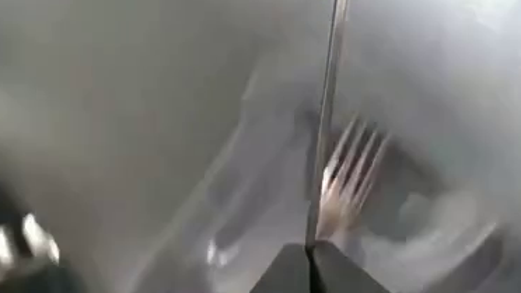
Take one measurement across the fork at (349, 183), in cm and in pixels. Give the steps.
Real size ≈ 2.6 cm
Endpoints: (323, 171), (369, 192)
Size in the image = √((369 − 323)² + (192 − 171)²) = 51 px
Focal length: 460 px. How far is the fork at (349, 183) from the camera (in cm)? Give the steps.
Depth = focal length × real size ÷ size in the image = 460 × 2.6 ÷ 51 = 23.5 cm
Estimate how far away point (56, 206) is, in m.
0.301
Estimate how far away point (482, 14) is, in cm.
20.4
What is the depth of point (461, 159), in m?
0.216
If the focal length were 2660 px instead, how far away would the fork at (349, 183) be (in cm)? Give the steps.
Depth = focal length × real size ÷ size in the image = 2660 × 2.6 ÷ 51 = 135.6 cm
